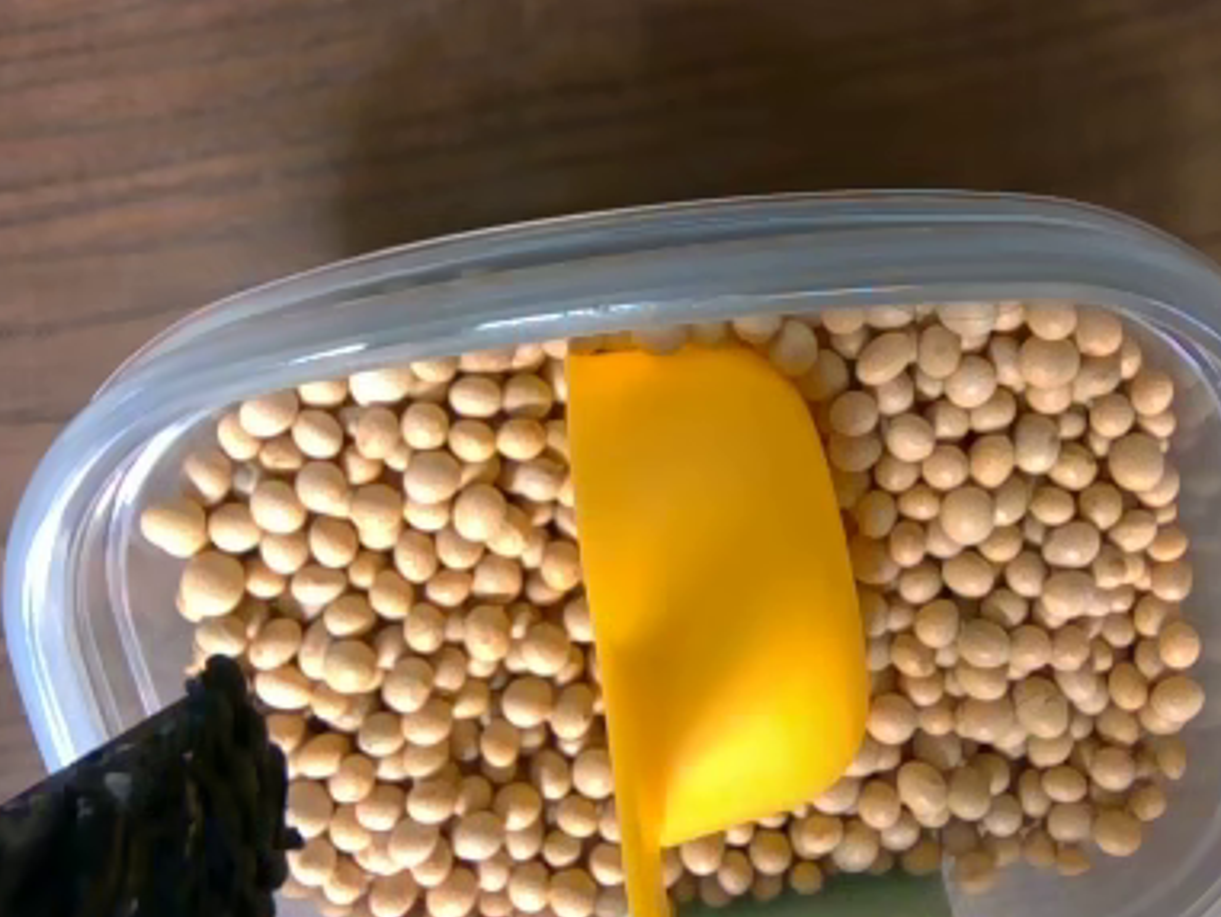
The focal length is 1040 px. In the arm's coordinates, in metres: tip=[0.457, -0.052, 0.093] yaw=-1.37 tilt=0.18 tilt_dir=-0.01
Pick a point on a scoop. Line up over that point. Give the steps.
Scoop: pixel (709, 514)
Where the gripper would land: (748, 566)
Gap right in the image ≈ -0.005 m
Gap up in the image ≈ 0.006 m
Image right, in the arm's axes = (cos(yaw), sin(yaw)) = (cos(-1.37), sin(-1.37)) = (0.199, -0.980)
Image up, in the arm's axes = (-sin(yaw), cos(yaw)) = (0.980, 0.199)
Move = gap right × image right + gap up × image up = -0.005 × (0.199, -0.980) + 0.006 × (0.980, 0.199) = (0.005, 0.006) m
Target = tip + move = (0.457, -0.052) + (0.005, 0.006) = (0.462, -0.046) m
Length of the move = √(0.005² + 0.006²) = 0.008 m
Lined up to begin with (within 0.02 m)? 0.008 < 0.02, so yes
